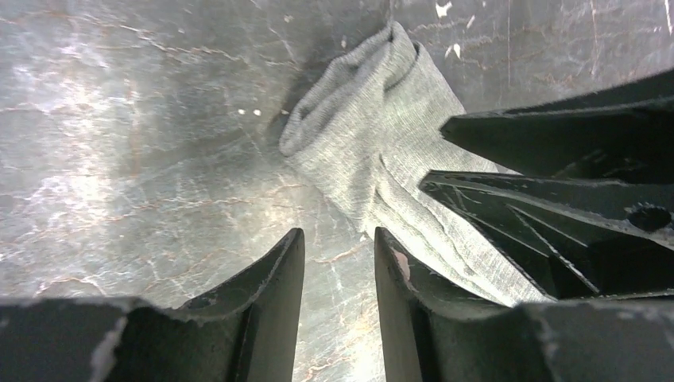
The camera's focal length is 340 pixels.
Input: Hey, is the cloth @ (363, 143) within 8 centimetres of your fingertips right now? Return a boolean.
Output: true
